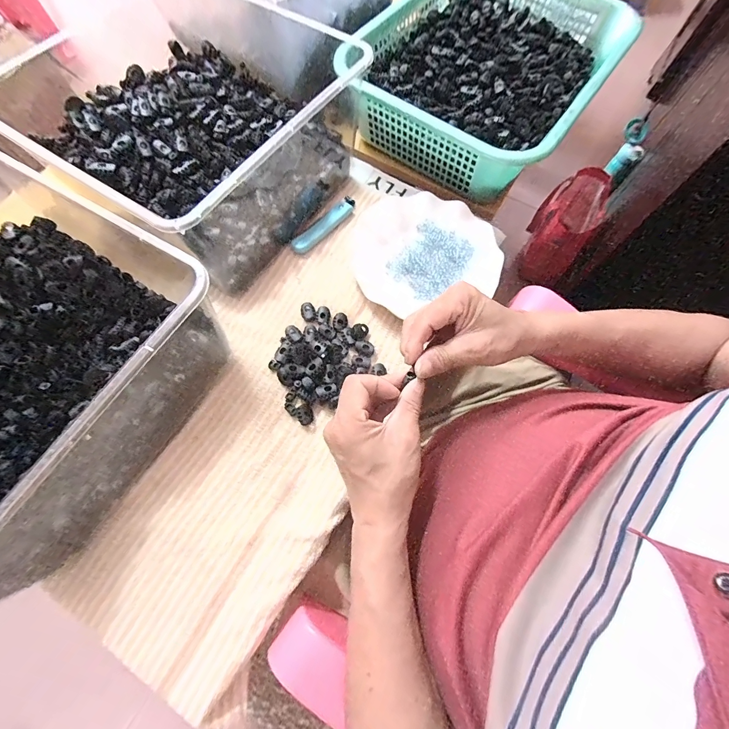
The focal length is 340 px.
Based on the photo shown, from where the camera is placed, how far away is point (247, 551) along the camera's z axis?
1.046 feet

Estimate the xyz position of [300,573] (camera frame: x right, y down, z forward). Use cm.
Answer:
(-5.9, 19.6, 31.7)

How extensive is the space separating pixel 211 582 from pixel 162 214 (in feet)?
1.249

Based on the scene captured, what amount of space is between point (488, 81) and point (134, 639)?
0.741 metres

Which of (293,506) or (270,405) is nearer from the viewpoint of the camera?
(293,506)

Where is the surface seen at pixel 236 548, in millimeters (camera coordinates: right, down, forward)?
(-121, 174, 321)

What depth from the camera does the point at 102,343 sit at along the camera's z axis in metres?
0.357

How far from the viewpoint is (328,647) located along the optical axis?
0.972 ft

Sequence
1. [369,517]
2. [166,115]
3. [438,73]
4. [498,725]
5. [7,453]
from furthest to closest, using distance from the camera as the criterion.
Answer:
[438,73]
[166,115]
[7,453]
[369,517]
[498,725]

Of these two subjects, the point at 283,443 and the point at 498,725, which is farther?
the point at 283,443

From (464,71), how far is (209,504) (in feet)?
2.058

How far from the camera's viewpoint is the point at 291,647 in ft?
0.970

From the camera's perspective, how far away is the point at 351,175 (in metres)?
0.480

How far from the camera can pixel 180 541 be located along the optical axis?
32.3cm

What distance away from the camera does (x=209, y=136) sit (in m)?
0.398

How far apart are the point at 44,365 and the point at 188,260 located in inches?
8.59

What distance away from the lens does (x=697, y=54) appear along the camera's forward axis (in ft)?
3.101

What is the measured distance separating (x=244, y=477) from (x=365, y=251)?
29.7 cm

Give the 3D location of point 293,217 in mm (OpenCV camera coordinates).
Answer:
(-86, -179, 411)

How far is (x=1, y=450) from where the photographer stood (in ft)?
0.994

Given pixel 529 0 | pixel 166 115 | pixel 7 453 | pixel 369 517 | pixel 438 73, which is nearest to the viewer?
pixel 369 517

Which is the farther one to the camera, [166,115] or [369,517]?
[166,115]

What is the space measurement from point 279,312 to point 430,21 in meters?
0.495
